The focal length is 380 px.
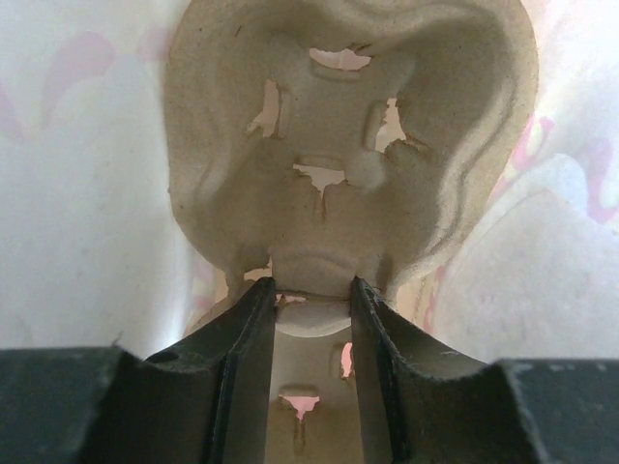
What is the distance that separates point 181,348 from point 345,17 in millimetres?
100

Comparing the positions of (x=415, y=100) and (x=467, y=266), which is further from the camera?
(x=467, y=266)

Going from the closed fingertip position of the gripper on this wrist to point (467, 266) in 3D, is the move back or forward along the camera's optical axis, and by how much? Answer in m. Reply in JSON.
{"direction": "forward", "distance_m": 0.085}

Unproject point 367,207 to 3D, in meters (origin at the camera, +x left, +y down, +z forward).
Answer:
(-0.019, -0.012, 0.148)

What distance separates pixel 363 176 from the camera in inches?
5.80

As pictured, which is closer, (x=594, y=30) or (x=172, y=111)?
(x=172, y=111)

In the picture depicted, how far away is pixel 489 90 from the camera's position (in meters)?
0.115

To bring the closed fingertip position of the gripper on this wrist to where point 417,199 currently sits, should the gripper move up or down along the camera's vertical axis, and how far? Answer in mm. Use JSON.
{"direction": "up", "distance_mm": 32}

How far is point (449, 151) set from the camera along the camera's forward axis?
0.124 meters

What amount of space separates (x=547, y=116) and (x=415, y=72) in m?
0.094

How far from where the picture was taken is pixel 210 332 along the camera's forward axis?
83mm

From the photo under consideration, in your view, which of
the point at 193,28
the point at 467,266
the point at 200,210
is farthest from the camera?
the point at 467,266

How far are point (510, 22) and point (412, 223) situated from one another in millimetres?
67

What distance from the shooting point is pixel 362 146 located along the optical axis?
146 millimetres

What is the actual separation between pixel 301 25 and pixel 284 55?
0.041ft

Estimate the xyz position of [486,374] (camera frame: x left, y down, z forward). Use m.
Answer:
(-0.015, 0.012, 0.034)

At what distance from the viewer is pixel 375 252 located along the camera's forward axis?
5.70 inches

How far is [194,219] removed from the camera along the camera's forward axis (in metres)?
0.139

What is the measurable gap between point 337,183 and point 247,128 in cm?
4.0

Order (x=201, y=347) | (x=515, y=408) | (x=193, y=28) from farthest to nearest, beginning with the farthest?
(x=193, y=28), (x=201, y=347), (x=515, y=408)

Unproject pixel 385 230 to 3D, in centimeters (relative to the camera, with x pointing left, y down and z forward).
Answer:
(-2.6, -0.3, 14.5)

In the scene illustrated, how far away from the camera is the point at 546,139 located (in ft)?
0.621

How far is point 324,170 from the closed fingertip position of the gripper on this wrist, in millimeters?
45

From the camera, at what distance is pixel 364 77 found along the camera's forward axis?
136 millimetres

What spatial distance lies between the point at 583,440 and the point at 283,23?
128mm

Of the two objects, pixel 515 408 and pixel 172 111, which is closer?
pixel 515 408

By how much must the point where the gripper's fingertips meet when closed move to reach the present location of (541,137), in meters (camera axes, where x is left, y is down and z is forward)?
(-0.113, -0.068, 0.039)
